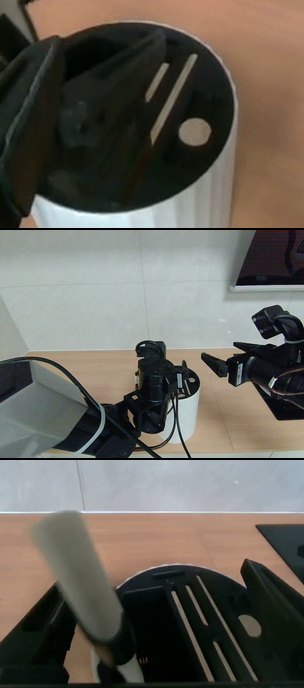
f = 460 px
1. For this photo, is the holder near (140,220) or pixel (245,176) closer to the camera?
The holder near (140,220)
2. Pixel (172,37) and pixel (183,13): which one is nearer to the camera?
Pixel (172,37)
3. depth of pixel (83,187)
About 0.271 meters
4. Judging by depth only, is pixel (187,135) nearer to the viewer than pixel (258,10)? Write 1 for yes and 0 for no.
1
